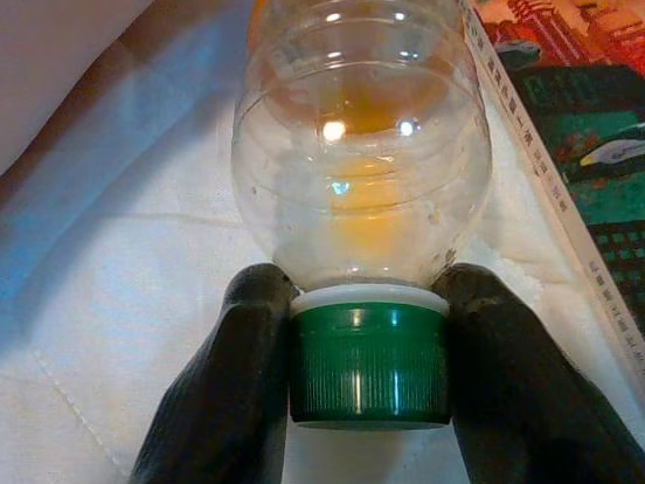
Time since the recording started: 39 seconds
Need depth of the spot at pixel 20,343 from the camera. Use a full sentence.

Relative to the camera, the spot at pixel 20,343 sits at a depth of 122 millimetres.

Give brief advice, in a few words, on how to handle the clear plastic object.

Grip gently to avoid crushing it

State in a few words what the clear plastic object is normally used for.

Holding drinks or other liquids

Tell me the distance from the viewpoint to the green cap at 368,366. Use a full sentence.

Along the camera's viewing axis, the green cap at 368,366 is 75 millimetres out.

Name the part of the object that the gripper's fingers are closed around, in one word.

Cap

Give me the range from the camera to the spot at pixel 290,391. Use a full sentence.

The spot at pixel 290,391 has a depth from the camera of 82 millimetres.

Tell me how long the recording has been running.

The recording has been running for 39 seconds.

